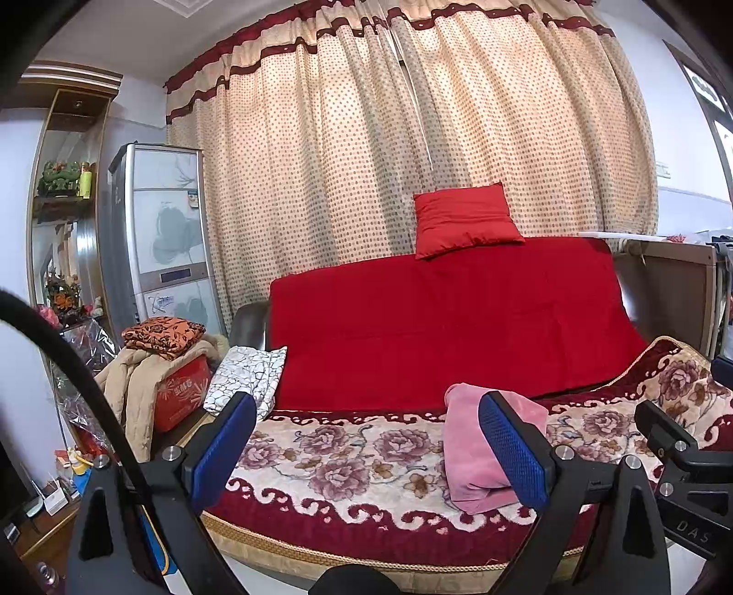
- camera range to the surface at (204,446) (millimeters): 74
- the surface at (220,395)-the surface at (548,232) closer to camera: surface at (220,395)
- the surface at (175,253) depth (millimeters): 1144
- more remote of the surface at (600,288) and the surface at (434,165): surface at (434,165)
